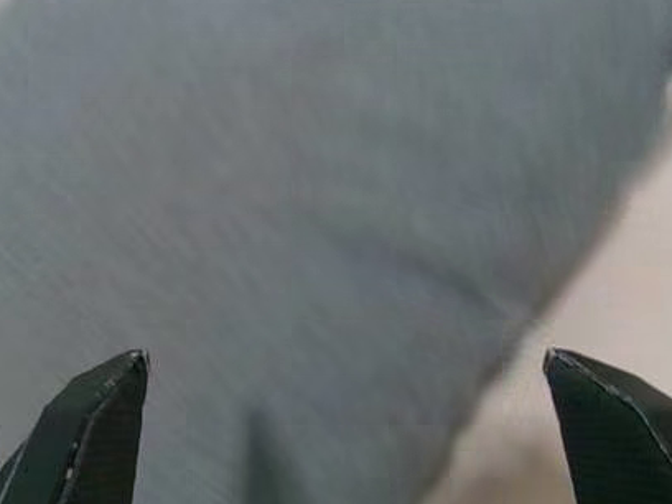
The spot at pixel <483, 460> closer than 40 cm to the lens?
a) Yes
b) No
a)
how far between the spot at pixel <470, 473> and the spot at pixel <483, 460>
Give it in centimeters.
0.5 cm
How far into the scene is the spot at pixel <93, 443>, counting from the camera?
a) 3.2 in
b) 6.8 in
a)
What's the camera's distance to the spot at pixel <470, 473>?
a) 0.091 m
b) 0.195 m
b)
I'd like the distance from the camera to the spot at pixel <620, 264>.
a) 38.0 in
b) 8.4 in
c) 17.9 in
b)
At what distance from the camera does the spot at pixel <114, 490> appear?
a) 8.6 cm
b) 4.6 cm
a)
